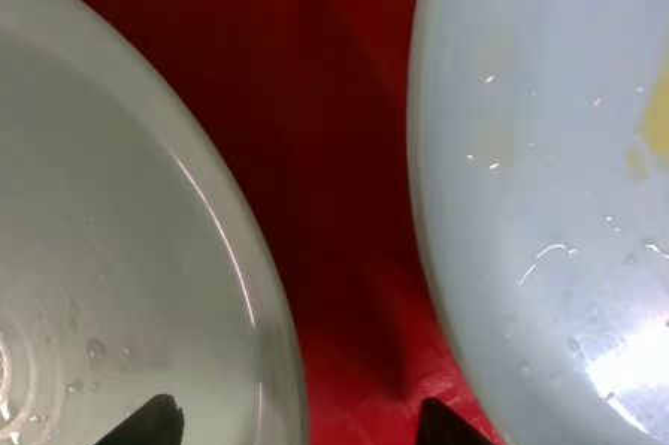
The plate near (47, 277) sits 0.065 m from the gripper's fingertips.
